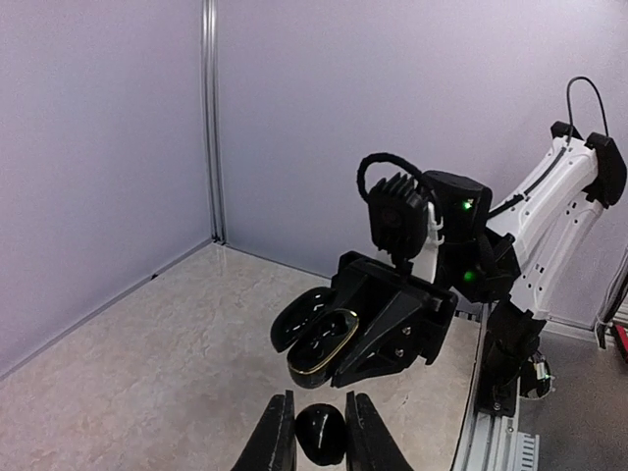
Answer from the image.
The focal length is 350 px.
Q: Camera-to-gold-rimmed case located at (320,340) range? Give it in cm.
A: Looks like 19.1cm.
Q: Check if pixel (473,239) is closer to camera than the glossy black earbud located at (321,436).
A: No.
Q: Tell me the distance from the viewpoint to pixel (216,330). Give it in cm.
A: Its depth is about 61.6cm.
Q: Does the gap between the lens and pixel (218,429) exceed 31cm?
A: Yes.
